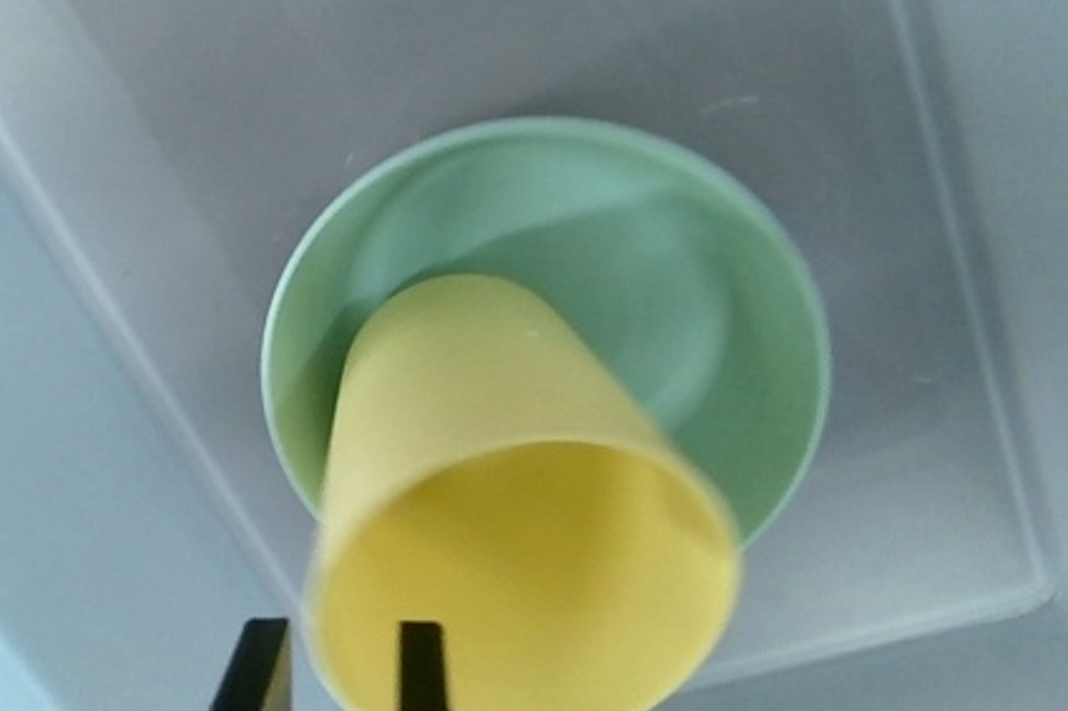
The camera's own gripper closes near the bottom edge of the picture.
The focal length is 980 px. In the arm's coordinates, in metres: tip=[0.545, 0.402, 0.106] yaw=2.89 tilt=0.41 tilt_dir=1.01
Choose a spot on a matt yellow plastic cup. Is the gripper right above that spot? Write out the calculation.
Matt yellow plastic cup: at (458, 501)
Where the gripper would land: (358, 603)
Offset right in the image ~ 0.014 m
Offset up in the image ~ -0.025 m (as if seen from straight overhead; perspective puts the point's pixel above the landing spot)
Image right, in the arm's axes = (cos(yaw), sin(yaw)) = (cos(2.89), sin(2.89)) = (-0.969, 0.249)
Image up, in the arm's axes = (-sin(yaw), cos(yaw)) = (-0.249, -0.969)
Move = offset right * image right + offset up * image up = 0.014 * (-0.969, 0.249) + (-0.025) * (-0.249, -0.969) = (-0.007, 0.028) m
New position = tip + move = (0.545, 0.402) + (-0.007, 0.028) = (0.538, 0.430) m
Length of the move = sqrt((-0.007)**2 + 0.028**2) = 0.029 m
Lined up (within 0.02 m)? 0.029 >= 0.02, so no
